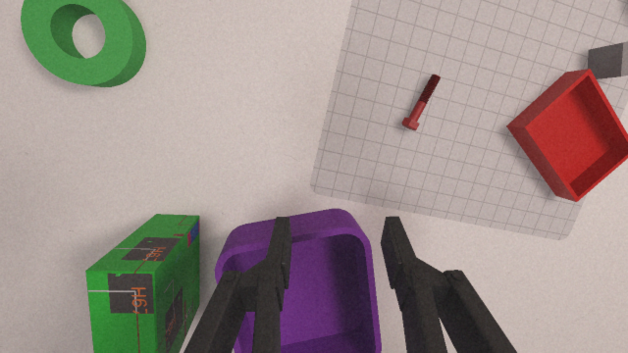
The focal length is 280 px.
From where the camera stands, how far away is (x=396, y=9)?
214 mm

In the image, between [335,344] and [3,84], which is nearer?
[3,84]

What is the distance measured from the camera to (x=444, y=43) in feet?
0.73

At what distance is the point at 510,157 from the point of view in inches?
9.95

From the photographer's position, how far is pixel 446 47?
225mm

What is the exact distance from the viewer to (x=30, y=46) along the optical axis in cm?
17.7

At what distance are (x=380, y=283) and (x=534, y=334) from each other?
0.631 ft

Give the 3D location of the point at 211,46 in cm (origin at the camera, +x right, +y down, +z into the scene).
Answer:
(-7.6, -9.6, 20.6)

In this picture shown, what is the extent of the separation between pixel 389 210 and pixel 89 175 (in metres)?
0.25

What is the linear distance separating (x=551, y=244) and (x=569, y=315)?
0.308ft

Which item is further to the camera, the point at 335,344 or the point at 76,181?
the point at 335,344

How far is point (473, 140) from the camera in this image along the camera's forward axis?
245 mm

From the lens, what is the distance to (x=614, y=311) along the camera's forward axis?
30.9 cm

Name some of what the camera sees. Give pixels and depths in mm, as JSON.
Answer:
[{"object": "box", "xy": [146, 288], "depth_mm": 151}, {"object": "bolt", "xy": [421, 103], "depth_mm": 223}, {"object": "cube", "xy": [608, 61], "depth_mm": 226}, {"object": "tray", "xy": [317, 285], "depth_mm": 257}]

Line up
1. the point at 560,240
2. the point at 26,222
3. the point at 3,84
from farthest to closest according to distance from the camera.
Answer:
1. the point at 560,240
2. the point at 26,222
3. the point at 3,84

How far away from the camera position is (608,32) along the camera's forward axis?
0.24 meters

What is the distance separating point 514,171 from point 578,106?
0.247 ft

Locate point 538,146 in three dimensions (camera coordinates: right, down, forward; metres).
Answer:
(0.186, -0.025, 0.232)
